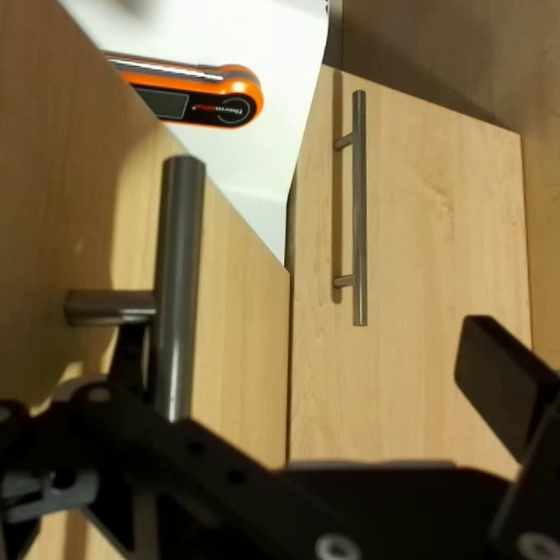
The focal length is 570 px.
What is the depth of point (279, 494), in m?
0.079
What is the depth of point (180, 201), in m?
0.156
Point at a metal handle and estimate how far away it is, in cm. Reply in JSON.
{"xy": [354, 138], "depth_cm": 49.9}
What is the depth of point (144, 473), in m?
0.092
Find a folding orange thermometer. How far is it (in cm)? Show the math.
Pixel: (208, 96)
Endpoints: (179, 122), (185, 64)
Size in pixels = sqrt((185 - 179)**2 + (122 - 64)**2) = 58 px
True size ~ 3.6 cm
Distance = focal length * true size / size in pixels = 570 * 3.6 / 58 = 35.4 cm
